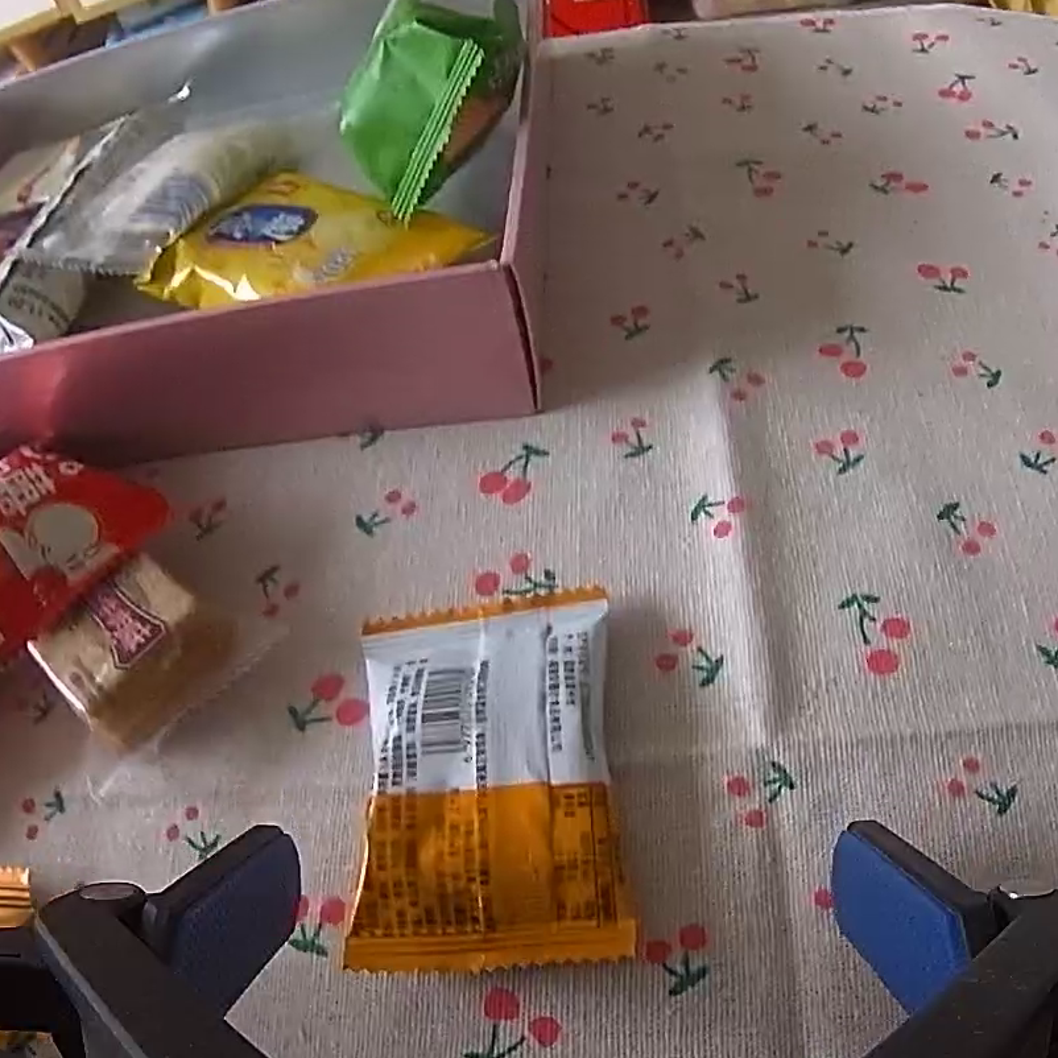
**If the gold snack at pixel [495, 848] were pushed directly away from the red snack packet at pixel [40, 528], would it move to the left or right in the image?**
right

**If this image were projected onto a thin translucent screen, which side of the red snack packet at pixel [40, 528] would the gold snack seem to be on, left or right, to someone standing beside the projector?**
right

